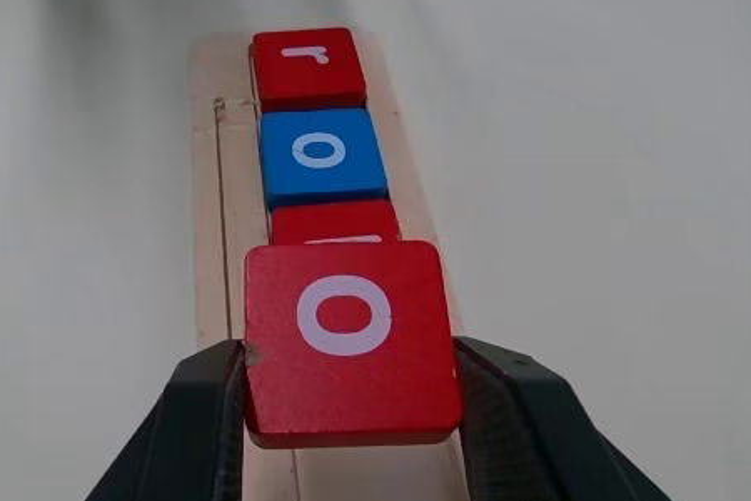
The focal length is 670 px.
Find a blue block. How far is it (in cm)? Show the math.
Pixel: (321, 157)
Opposite edges: (263, 162), (378, 149)
Span in pixels = sqrt((378 - 263)^2 + (162 - 149)^2) = 116 px
Physical span ≈ 3.1 cm
Depth = focal length * physical span / span in pixels = 670 * 3.1 / 116 = 17.9 cm
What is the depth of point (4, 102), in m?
0.203
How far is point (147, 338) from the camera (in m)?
0.160
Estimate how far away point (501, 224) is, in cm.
18.0
